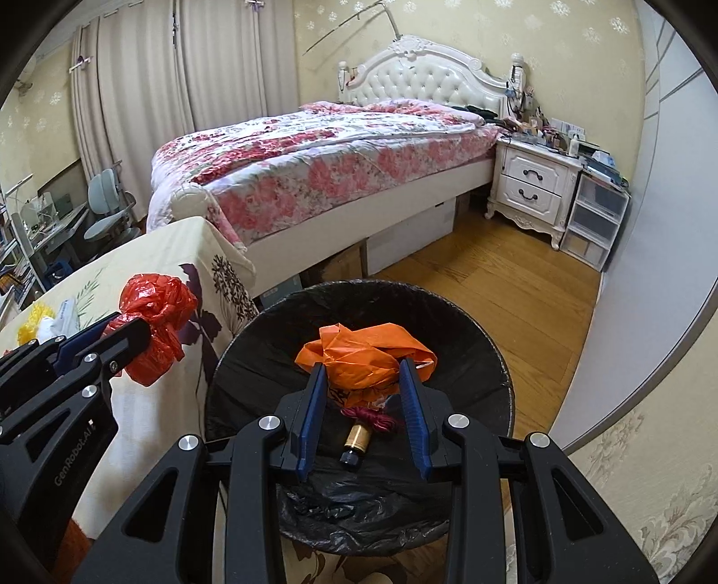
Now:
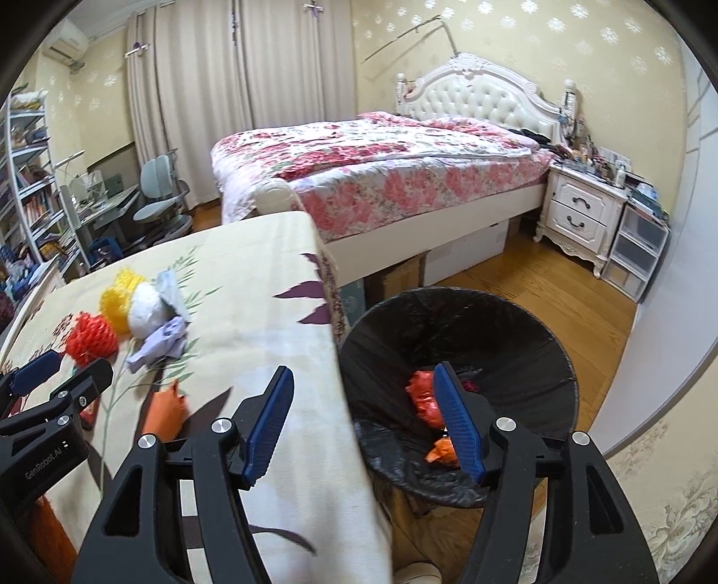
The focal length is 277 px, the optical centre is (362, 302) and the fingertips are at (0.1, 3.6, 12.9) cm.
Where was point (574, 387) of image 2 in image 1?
[508, 394]
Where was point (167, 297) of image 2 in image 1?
[58, 329]
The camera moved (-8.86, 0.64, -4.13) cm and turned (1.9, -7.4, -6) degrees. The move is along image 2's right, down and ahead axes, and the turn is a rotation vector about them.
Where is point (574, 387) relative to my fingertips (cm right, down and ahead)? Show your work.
Match in image 1: (508, 394)
Lens distortion: too large to triangulate
Estimated depth ~ 21.9 cm
Right of the camera ~ 22.6 cm
Down from the camera ~ 9.0 cm
Offset = (right, down, depth) - fingertips = (22.6, 9.0, 21.9) - (0.1, 3.6, 12.9) = (22.5, 5.4, 9.0) cm
Would the fingertips close on that exact spot? no
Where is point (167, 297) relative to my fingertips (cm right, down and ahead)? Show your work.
Match in image 1: (58, 329)
Lens distortion: too large to triangulate
Estimated depth ~ 21.4 cm
Right of the camera ~ -18.5 cm
Down from the camera ~ -0.5 cm
Offset = (right, down, depth) - fingertips = (-18.5, -0.5, 21.4) - (0.1, 3.6, 12.9) = (-18.6, -4.1, 8.5) cm
Would the fingertips close on that exact spot? no
